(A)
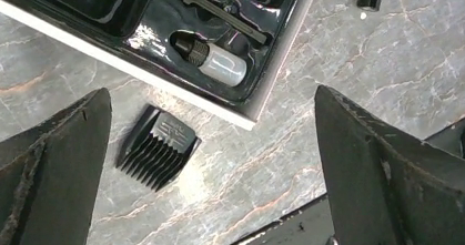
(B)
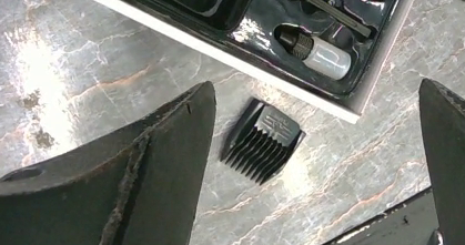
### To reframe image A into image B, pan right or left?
left

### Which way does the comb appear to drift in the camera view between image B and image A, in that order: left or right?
left

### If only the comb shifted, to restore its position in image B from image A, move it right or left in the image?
right

